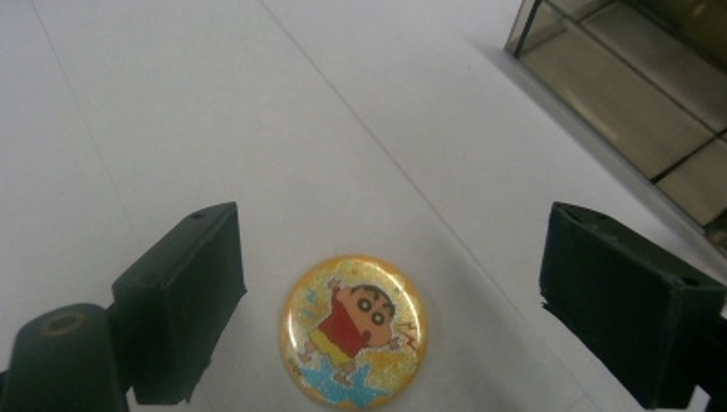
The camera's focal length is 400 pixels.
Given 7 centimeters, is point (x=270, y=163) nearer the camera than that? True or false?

False.

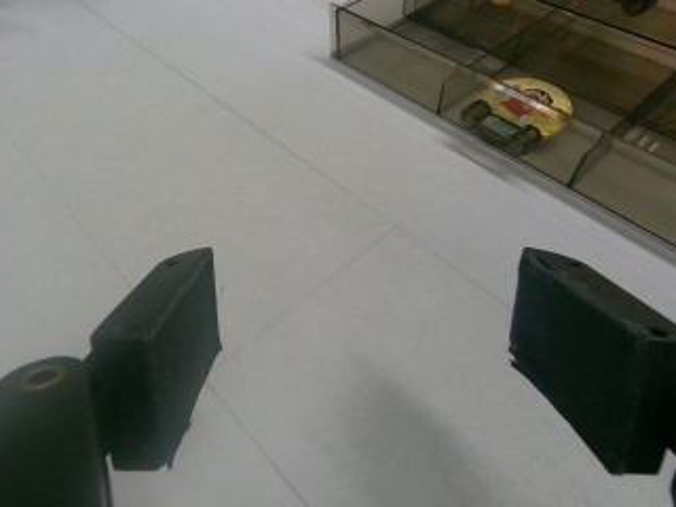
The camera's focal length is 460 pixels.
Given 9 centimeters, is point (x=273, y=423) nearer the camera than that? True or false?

False.

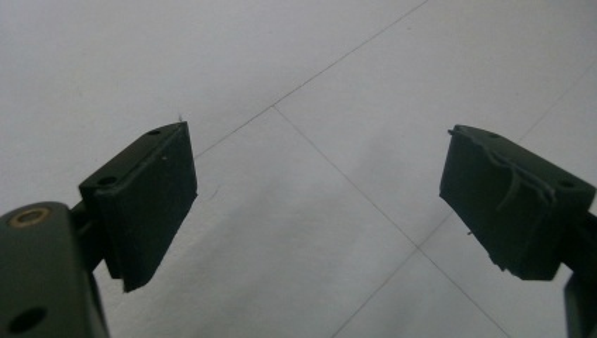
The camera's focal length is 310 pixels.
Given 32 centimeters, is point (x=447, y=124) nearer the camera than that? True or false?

True.

